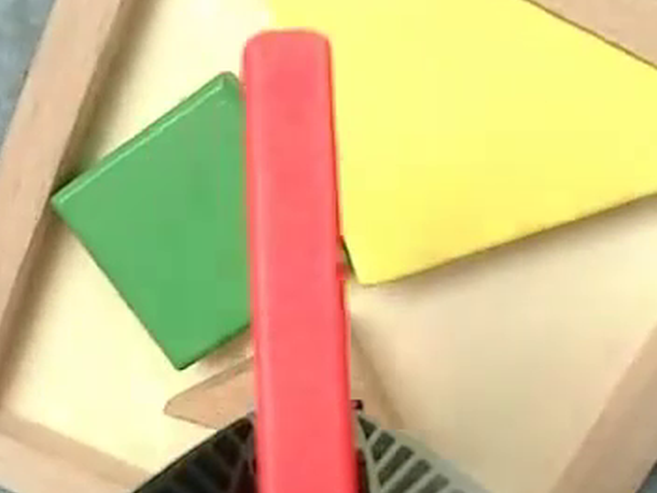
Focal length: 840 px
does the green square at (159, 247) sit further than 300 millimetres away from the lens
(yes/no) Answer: No.
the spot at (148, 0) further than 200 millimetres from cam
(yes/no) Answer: No.
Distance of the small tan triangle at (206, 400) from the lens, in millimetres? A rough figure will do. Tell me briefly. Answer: About 141 millimetres from the camera.
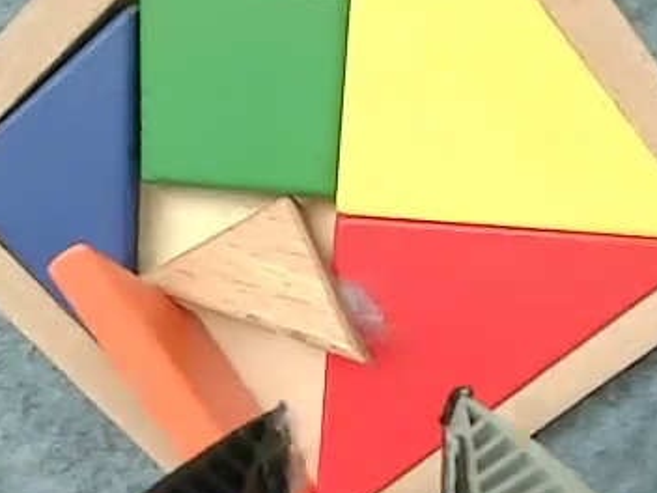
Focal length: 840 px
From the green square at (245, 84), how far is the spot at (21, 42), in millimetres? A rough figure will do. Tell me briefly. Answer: The distance is about 40 millimetres.
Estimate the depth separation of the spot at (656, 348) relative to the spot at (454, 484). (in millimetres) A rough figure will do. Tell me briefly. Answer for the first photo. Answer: It's 37 millimetres farther away.
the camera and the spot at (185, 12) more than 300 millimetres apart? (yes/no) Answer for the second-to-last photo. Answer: No.
